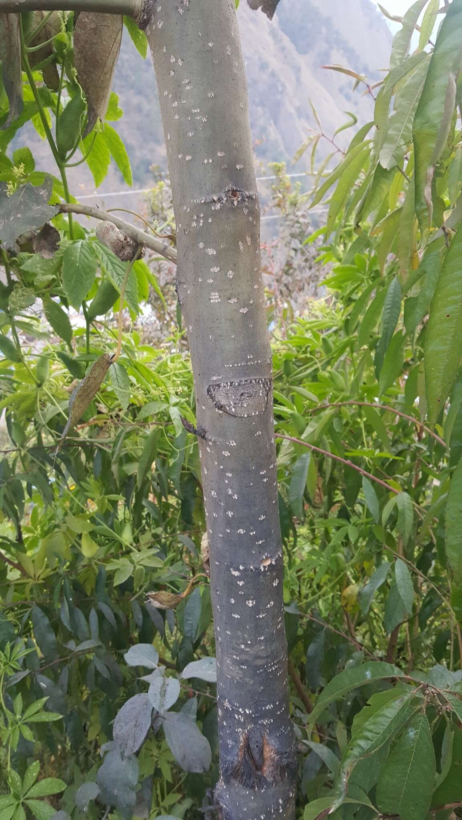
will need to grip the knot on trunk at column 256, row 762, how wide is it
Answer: 4.5 centimeters
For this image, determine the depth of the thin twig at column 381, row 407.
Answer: 97.3 centimeters
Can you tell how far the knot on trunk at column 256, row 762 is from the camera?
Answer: 67.1 centimeters
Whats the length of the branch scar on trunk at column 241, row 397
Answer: 5.1 centimeters
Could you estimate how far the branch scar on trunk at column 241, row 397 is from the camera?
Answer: 63.8 centimeters
